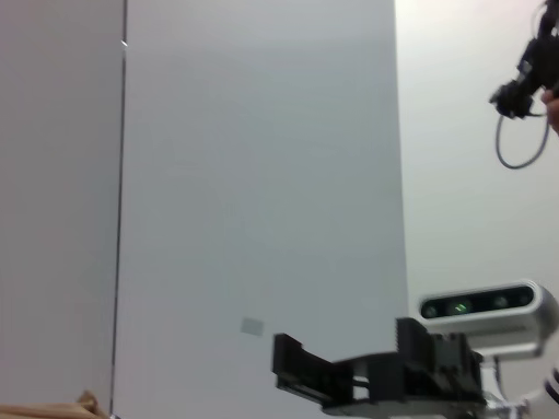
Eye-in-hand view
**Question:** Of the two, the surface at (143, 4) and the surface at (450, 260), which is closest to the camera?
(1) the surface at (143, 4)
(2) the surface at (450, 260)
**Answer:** 1

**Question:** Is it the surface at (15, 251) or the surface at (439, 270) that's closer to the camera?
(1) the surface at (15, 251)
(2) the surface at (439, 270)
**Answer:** 1

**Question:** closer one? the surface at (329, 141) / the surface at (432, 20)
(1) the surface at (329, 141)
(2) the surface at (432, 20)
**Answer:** 1

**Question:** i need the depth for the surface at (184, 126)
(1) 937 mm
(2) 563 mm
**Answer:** 1

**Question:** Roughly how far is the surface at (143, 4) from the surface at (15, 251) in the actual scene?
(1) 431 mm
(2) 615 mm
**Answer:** 1

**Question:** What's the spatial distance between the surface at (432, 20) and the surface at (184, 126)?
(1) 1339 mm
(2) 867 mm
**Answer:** 1

